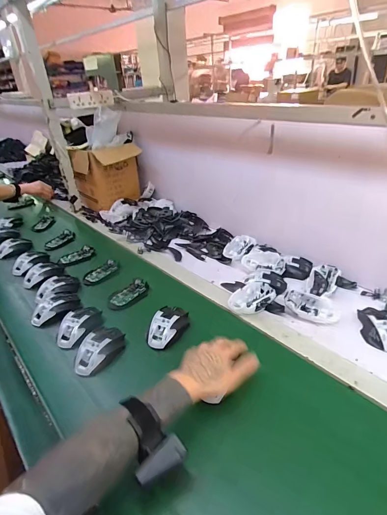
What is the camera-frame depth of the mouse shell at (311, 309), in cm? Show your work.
Edges: (284, 300), (339, 316)
True size parallel to the image plane ≈ 13.1 cm
Size in pixels = √((339 − 284)² + (316 − 300)²) = 57 px
Focal length ≈ 300 px
Depth = focal length × true size ÷ size in pixels = 300 × 13.1 ÷ 57 = 68.9 cm
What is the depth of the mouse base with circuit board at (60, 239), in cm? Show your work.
Edges: (45, 250), (74, 232)
True size parallel to the image plane ≈ 12.3 cm
Size in pixels = √((74 − 45)² + (250 − 232)²) = 34 px
Depth = focal length × true size ÷ size in pixels = 300 × 12.3 ÷ 34 = 108.5 cm
